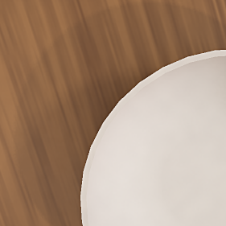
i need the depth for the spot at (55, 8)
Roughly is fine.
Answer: 22 centimetres
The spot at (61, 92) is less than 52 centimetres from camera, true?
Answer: yep
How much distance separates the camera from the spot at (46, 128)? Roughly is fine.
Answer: 23 centimetres
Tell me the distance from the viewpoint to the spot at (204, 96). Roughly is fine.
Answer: 22 centimetres
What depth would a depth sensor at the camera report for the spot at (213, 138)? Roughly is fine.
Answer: 23 centimetres
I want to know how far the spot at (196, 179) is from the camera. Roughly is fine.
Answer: 23 centimetres
